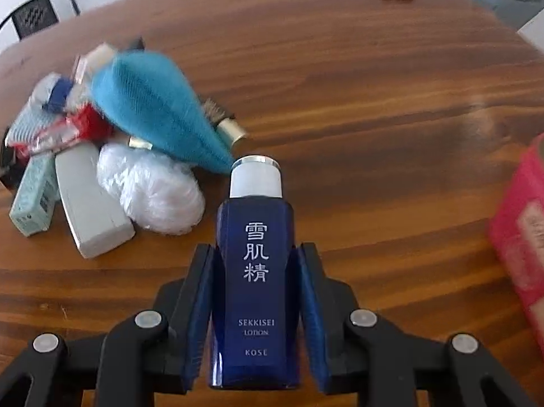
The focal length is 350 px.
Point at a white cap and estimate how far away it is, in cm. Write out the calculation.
Position in the image: (256, 180)
Edges: (231, 176), (280, 176)
Apparent span = 280 − 231 = 49 px
Actual span ≈ 1.9 cm
Depth = focal length × actual span / apparent span = 350 × 1.9 / 49 = 13.6 cm
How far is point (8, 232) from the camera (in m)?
0.217
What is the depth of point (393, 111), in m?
0.236
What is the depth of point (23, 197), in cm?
20.8
